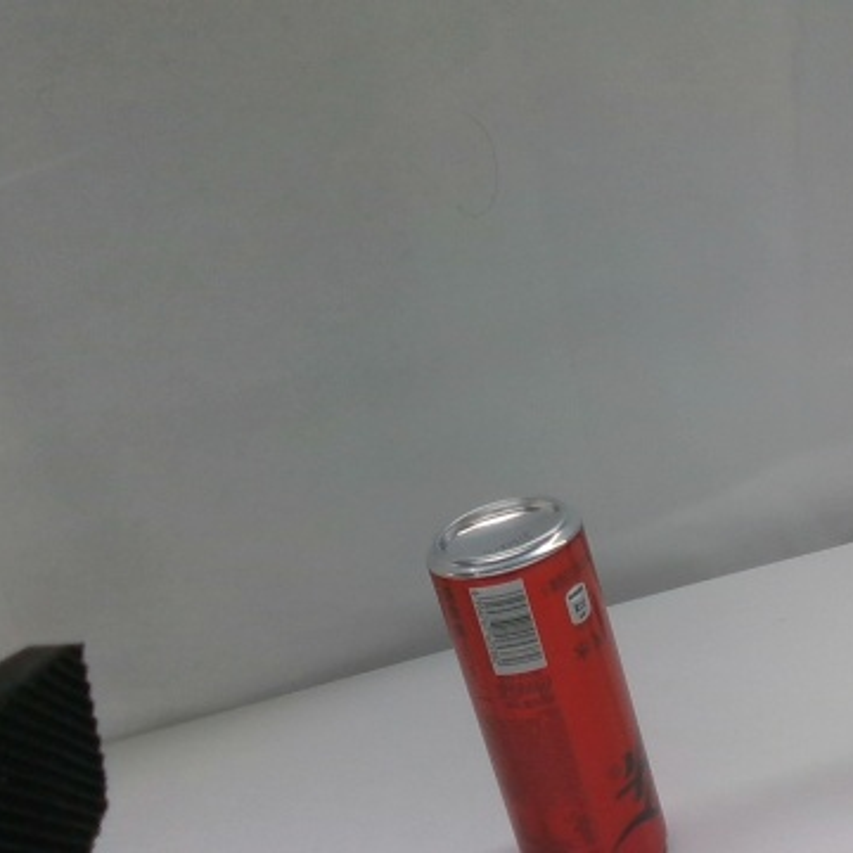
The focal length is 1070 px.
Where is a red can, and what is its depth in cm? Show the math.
Pixel: (510, 558)
Opposite edges: (475, 707), (620, 664)
Size in pixels = sqrt((620 - 475)^2 + (707 - 664)^2) = 151 px
Real size: about 5.1 cm
Depth = focal length * real size / size in pixels = 1070 * 5.1 / 151 = 36.1 cm
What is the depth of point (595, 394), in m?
0.595
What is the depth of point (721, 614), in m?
0.556
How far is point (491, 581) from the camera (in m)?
0.336
